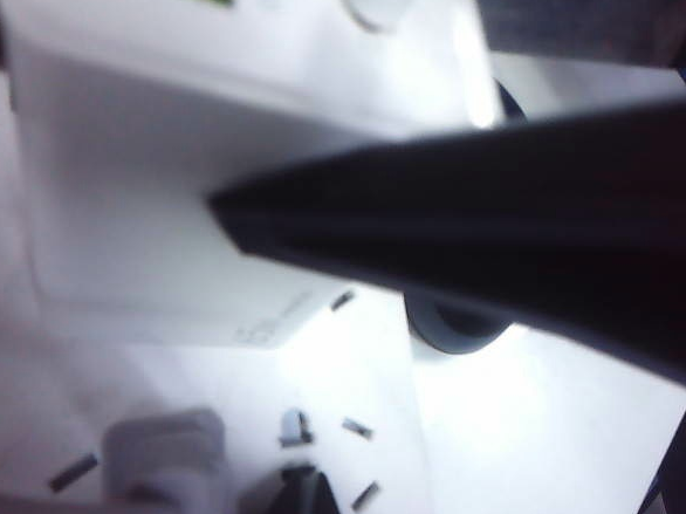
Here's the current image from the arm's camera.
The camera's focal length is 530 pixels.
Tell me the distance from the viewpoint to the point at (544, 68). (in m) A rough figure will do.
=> Its depth is about 0.25 m.
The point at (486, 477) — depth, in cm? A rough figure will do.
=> It's roughly 21 cm from the lens.
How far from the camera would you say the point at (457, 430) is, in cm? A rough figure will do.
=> Close to 21 cm.
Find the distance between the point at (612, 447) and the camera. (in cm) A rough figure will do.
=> 25 cm from the camera.
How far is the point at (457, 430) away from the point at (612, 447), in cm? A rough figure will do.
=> About 10 cm.
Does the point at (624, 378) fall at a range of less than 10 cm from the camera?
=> No.
